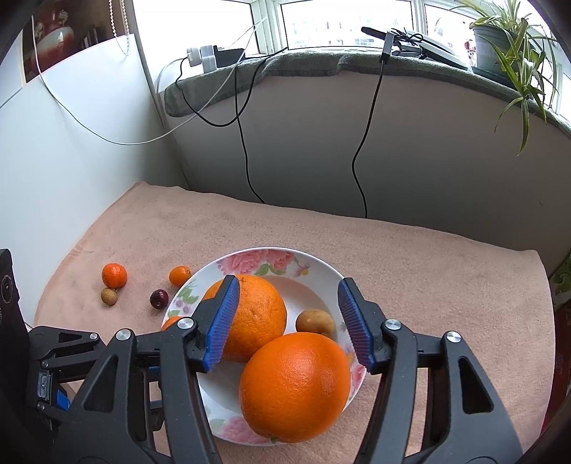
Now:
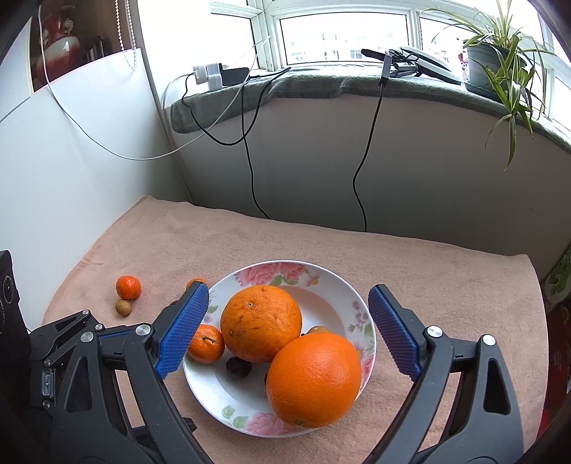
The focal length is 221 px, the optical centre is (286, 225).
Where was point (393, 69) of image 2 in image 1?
[395, 48]
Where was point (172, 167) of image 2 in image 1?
[166, 151]
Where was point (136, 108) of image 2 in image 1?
[129, 93]
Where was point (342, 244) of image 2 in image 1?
[337, 231]
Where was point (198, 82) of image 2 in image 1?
[192, 65]
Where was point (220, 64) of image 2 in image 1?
[214, 46]
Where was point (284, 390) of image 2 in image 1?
[255, 400]
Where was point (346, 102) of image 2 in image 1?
[344, 79]
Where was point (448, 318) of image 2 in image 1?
[453, 317]
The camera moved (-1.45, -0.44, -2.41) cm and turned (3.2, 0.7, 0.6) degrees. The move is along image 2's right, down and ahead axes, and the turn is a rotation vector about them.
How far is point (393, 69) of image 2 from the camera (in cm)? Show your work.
Same point in image 1: (395, 48)
Lens distortion: too large to triangulate
Depth by eye ≈ 27.5 cm
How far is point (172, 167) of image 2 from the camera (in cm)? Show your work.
Same point in image 1: (166, 151)
Lens distortion: too large to triangulate
Depth by eye ≈ 54.9 cm
